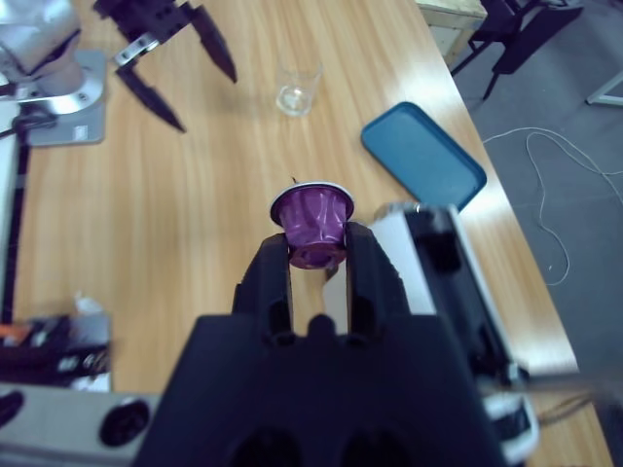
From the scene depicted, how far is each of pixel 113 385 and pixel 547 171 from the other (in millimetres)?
2174

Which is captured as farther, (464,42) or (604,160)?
(604,160)

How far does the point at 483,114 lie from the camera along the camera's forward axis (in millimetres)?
1737

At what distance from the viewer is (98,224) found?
396 millimetres

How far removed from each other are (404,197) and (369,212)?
0.082 m

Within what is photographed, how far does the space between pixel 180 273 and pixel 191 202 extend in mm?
110

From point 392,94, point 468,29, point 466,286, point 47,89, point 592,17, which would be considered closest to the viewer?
point 466,286

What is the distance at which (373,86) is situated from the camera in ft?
2.011

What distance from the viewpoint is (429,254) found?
0.235 meters

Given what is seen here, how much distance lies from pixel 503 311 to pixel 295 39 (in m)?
0.671

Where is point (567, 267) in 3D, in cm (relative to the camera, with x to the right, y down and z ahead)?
(128.3, 10.5, 148.4)

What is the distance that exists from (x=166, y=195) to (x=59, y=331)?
215 millimetres

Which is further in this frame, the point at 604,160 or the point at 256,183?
the point at 604,160

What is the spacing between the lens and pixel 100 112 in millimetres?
447

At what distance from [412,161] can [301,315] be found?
0.366 m

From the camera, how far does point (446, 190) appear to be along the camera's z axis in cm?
55.4

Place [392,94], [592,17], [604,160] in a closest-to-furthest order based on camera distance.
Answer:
[392,94] → [604,160] → [592,17]

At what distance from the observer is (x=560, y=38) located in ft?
7.608

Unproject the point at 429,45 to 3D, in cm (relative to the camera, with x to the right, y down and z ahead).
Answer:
(27.2, -50.0, 71.0)

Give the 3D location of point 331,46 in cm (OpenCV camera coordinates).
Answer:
(2.5, -43.6, 62.6)

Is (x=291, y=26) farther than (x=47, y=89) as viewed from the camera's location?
Yes

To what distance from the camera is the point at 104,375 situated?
33.3cm

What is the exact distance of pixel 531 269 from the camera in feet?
1.770
